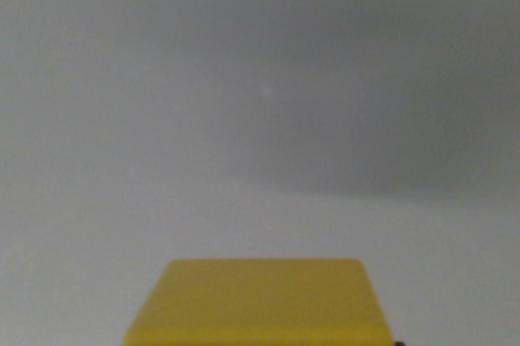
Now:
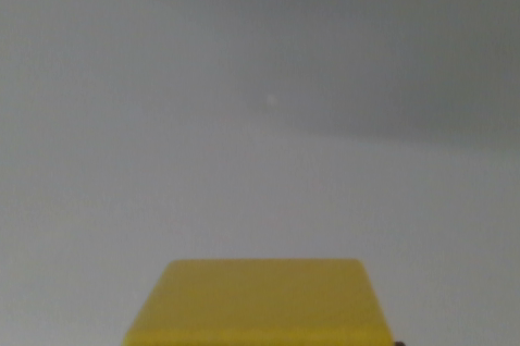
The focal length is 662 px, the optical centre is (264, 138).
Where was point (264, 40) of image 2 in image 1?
[256, 21]
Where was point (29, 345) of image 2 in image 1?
out of view
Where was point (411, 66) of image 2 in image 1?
[426, 51]
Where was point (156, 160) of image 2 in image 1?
[131, 159]
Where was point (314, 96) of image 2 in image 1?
[314, 85]
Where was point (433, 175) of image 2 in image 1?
[451, 177]
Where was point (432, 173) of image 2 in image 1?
[450, 174]
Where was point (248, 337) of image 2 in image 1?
moved
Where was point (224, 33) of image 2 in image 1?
[209, 12]
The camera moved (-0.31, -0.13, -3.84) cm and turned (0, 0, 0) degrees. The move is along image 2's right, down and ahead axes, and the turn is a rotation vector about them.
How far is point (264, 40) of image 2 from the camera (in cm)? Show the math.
Match in image 1: (256, 21)
Lens distortion: small
Without the rotation = (256, 21) rotated by (0, 0, 0) degrees = (256, 21)
Parallax in y = 21 - 40 = -19 px
Pixels from centre = 21 - 138 = -117 px
Depth = (focal length * move down - pixels from centre * move ahead) / parallax = (662 * (-0.13) - (-117) * (-3.84)) / (-19) = (-86.06 - 449.28) / (-19) = -535.34 / (-19) = 28.2 cm
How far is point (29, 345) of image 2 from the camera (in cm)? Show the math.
Match in image 1: out of view, so can't triangulate
Depth ≈ 30.0 cm
